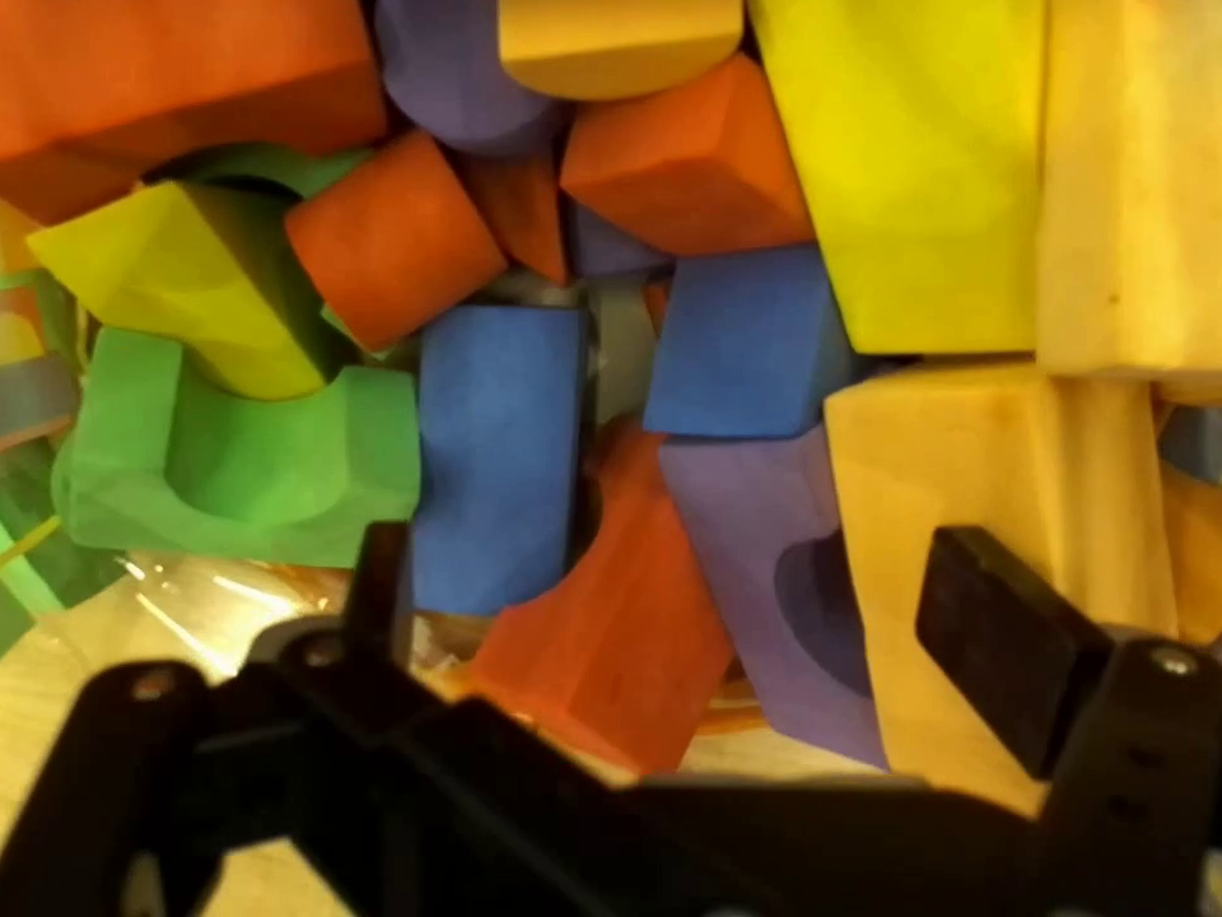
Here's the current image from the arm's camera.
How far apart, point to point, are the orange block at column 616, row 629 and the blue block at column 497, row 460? 4.4 centimetres.
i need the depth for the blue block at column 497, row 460 20.3 centimetres.
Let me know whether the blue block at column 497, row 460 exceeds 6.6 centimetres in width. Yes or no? No.
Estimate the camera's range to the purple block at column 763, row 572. 18.8 centimetres.
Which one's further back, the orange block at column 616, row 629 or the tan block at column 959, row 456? The orange block.
